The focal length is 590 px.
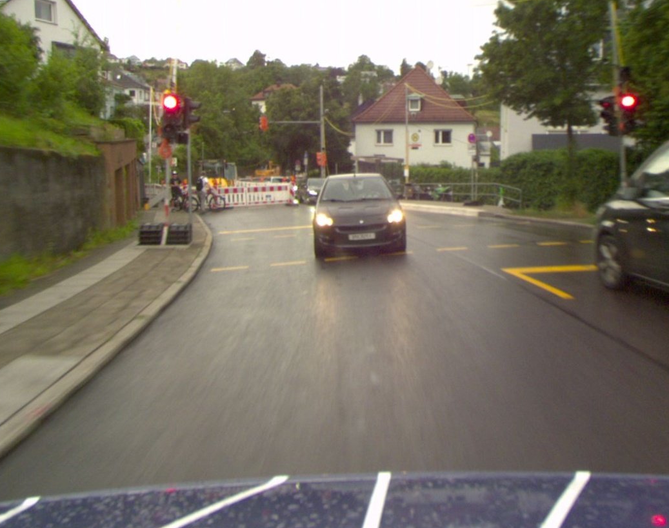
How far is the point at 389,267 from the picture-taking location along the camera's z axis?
979cm

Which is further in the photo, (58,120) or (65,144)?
(58,120)

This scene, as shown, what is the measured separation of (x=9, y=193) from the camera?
8.80 metres

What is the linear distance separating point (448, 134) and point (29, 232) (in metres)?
53.1

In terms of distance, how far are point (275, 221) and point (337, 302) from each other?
12912 mm

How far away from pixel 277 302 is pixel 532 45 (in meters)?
14.0

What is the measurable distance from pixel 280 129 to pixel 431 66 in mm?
16233

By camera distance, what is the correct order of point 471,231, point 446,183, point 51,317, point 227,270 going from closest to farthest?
1. point 51,317
2. point 227,270
3. point 471,231
4. point 446,183

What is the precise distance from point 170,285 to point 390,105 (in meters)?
45.0

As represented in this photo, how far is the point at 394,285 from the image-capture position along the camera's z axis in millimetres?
8401

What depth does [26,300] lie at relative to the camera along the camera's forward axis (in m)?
8.10

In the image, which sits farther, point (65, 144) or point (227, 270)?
point (65, 144)

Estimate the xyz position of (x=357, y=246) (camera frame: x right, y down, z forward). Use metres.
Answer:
(0.45, -0.34, 9.97)

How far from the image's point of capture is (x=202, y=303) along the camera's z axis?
7967 mm

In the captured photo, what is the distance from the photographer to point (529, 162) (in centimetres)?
2382

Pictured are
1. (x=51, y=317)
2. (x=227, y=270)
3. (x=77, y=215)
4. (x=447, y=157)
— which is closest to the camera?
(x=51, y=317)

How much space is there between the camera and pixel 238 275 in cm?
997

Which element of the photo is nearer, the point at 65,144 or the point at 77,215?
the point at 77,215

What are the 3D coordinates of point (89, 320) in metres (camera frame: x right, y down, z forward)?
(-2.65, 0.58, 6.93)

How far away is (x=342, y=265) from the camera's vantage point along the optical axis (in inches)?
404

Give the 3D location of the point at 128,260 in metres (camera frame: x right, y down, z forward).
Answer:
(-3.72, -0.13, 11.36)

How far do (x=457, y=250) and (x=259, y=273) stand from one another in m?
3.92

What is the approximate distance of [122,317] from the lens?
23.0 feet
